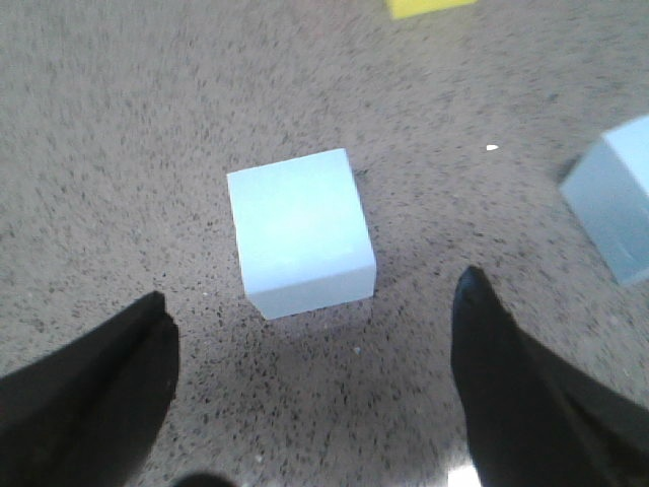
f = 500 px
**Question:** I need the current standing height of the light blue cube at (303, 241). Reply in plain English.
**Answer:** As it sits, the light blue cube at (303, 241) is 59 mm tall.

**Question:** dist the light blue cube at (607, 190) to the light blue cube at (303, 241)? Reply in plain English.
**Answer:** The light blue cube at (303, 241) lies at a distance from the light blue cube at (607, 190) of about 150 mm.

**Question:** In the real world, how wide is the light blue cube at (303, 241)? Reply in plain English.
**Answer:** A grasp on the light blue cube at (303, 241) requires a jaw opening of about 57 mm.

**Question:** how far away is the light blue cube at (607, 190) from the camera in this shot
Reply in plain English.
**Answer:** From the lens, the light blue cube at (607, 190) is about 243 mm away.

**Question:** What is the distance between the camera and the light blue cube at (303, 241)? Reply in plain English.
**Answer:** The camera sees the light blue cube at (303, 241) at a depth of 218 mm.

